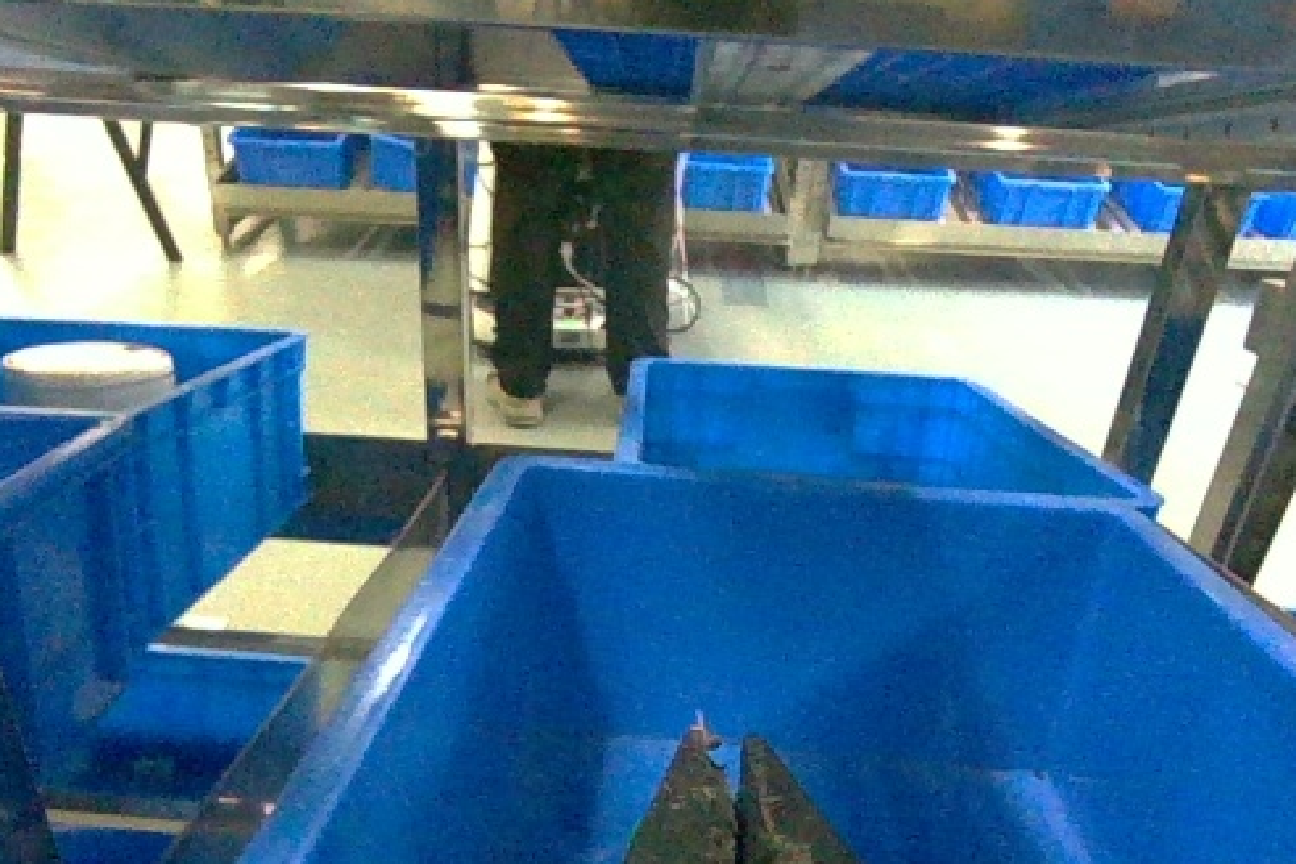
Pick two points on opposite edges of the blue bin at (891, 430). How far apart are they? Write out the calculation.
Real size ≈ 33.7 cm
Edges: (624, 403), (1080, 450)
Size in pixels = √((1080 - 624)² + (450 - 403)²) = 458 px
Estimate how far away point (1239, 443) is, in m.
0.965
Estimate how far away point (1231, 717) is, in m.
0.439
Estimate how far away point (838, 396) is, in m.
1.034
